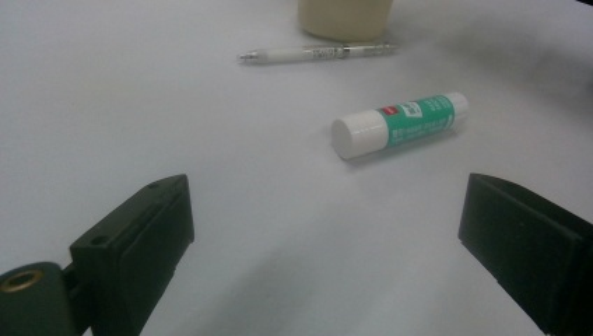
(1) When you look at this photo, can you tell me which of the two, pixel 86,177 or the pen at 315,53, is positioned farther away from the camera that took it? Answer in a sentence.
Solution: The pen at 315,53 is the farther one.
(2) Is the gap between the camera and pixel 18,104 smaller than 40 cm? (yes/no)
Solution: yes
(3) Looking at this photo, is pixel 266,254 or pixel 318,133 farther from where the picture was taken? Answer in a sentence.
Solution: That's pixel 318,133.
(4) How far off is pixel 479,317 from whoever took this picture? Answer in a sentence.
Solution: Its depth is about 13.9 cm.
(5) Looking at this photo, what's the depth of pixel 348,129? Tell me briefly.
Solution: Depth: 17.6 cm.
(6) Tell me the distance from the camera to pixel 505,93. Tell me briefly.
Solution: Estimated at 26.5 cm.
